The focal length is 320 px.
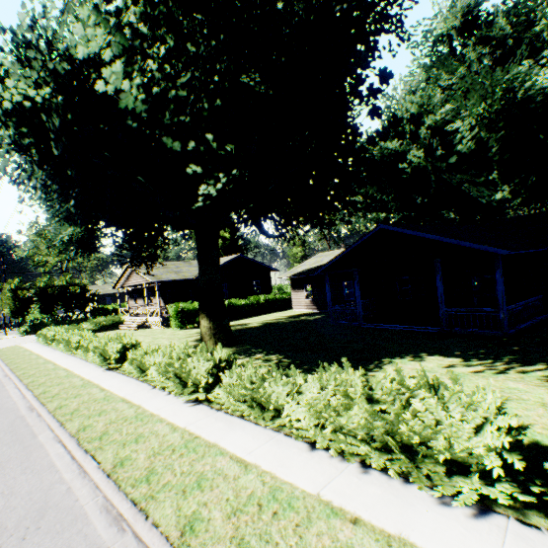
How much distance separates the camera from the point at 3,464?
6738 mm

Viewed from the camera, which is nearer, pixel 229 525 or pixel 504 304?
pixel 229 525

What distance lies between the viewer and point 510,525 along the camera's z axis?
12.9 ft

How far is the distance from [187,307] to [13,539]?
917 inches

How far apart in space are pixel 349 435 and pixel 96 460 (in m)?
5.24

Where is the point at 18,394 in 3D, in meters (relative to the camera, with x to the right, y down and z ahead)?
(-10.33, 4.88, 12.19)

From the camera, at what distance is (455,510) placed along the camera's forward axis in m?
4.25

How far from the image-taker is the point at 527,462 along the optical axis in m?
4.88

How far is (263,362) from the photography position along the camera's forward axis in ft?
43.7

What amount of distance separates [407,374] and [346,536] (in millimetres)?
7006

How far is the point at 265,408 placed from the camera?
7.80 m

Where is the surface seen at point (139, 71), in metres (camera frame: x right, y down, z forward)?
(-4.21, -6.29, 9.96)

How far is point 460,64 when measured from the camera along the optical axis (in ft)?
95.6

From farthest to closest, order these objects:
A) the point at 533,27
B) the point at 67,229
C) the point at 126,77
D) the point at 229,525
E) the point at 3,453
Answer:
the point at 533,27 > the point at 67,229 > the point at 126,77 > the point at 3,453 > the point at 229,525

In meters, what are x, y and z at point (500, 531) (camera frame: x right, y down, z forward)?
(2.77, 3.18, 3.87)

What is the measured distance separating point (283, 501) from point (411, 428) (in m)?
2.24

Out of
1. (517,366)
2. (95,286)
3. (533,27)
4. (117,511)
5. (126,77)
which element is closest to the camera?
(117,511)

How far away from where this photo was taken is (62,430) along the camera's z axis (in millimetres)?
7991

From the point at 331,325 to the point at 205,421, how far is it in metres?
14.5

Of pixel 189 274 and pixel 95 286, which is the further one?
pixel 95 286

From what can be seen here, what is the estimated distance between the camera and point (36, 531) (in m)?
4.61

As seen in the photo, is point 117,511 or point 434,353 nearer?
point 117,511

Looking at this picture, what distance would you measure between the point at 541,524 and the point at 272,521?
133 inches
